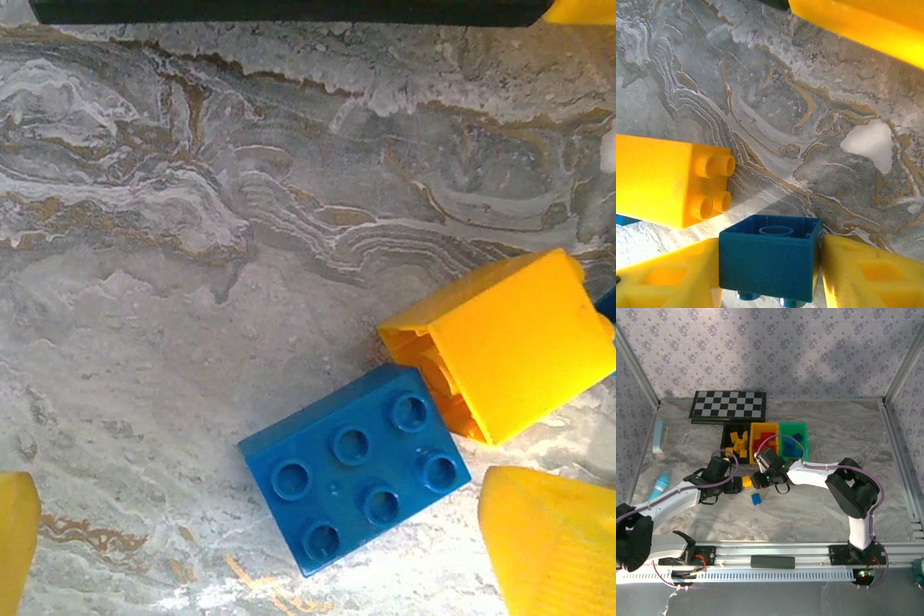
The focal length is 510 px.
my fingertips and the six-stud blue brick at 355,464: how far apart?
a: 2.5 cm b: 3.6 cm c: 1.7 cm d: 1.2 cm
-> b
Across and up/down, how far is the yellow brick at 500,341 from where the TCP is pointing?
a: left: 5.5 cm / up: 1.6 cm b: right: 5.5 cm / up: 1.6 cm
-> b
What is the projected distance from the fingertips to the yellow brick at 500,341 along the approach direction?
a: 1.6 cm b: 0.5 cm c: 0.9 cm d: 3.0 cm
-> d
